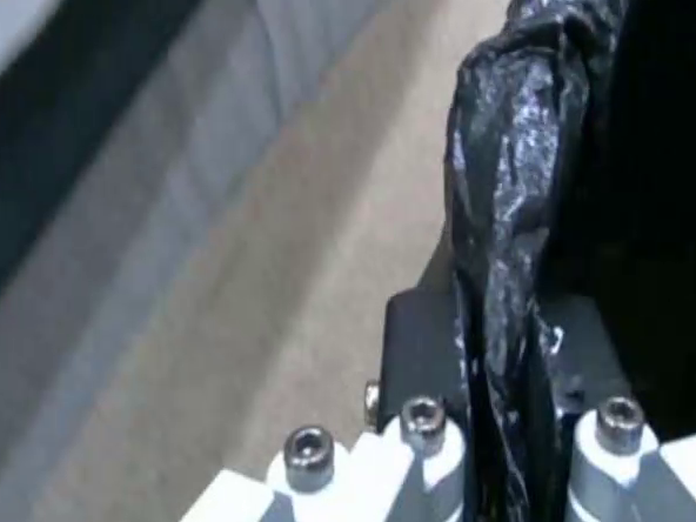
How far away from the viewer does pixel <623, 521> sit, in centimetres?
approx. 7.8 centimetres
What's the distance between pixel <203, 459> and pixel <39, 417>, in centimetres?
approx. 12.2 centimetres
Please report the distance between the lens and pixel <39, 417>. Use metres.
approx. 0.462 metres
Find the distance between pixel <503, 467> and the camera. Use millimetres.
approx. 96 millimetres
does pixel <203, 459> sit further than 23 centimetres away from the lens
yes
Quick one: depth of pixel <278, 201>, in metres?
approx. 0.564 metres
